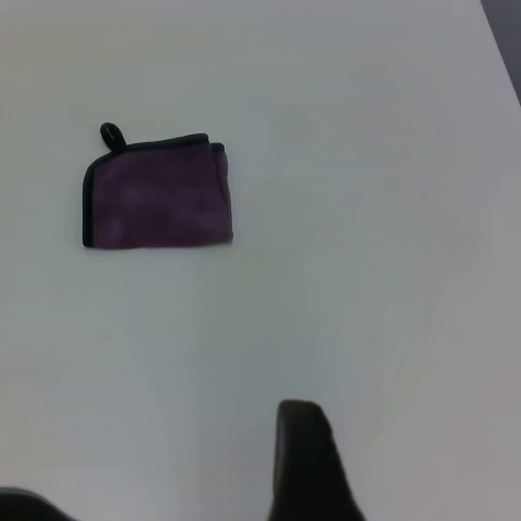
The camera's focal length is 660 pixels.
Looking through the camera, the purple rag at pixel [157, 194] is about twenty-three inches away.
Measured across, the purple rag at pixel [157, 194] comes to five inches.
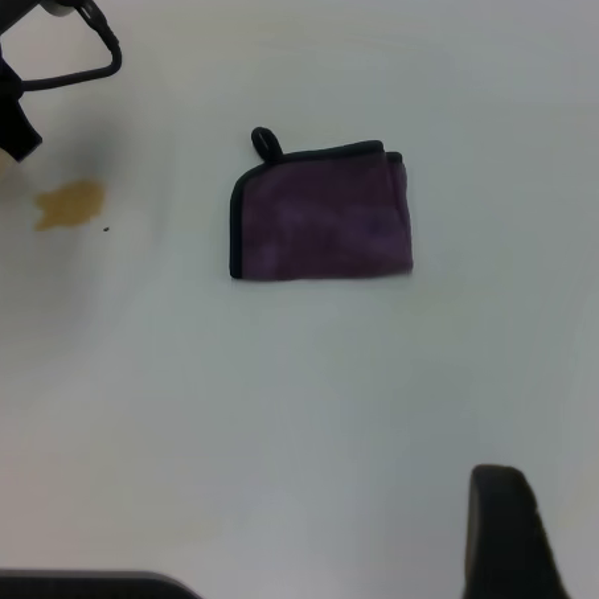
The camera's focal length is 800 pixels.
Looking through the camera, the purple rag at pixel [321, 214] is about twenty-three inches away.
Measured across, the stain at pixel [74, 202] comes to two inches.
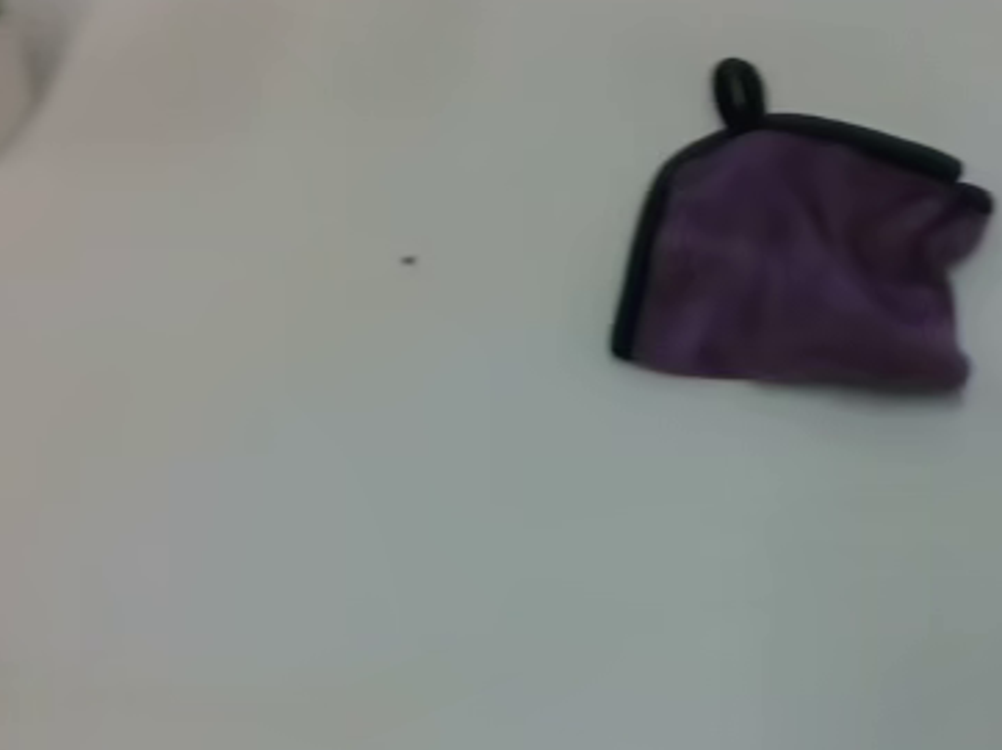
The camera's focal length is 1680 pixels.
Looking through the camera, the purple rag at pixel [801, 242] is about twenty-three inches away.
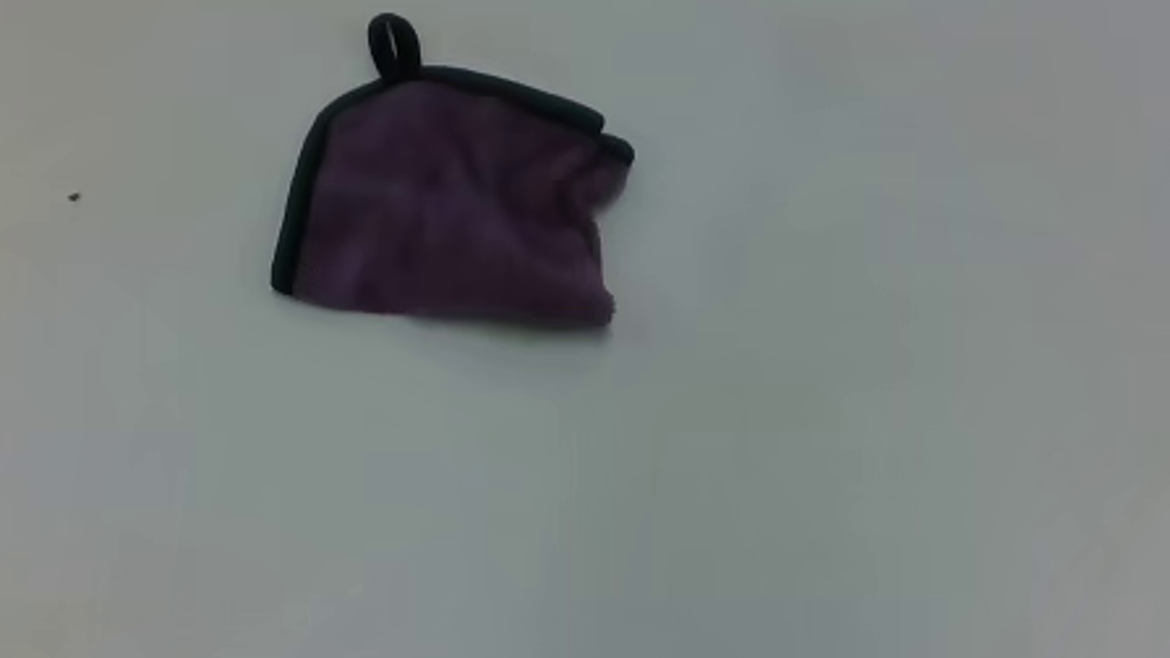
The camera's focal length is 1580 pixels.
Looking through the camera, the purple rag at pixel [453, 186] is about twenty-three inches away.
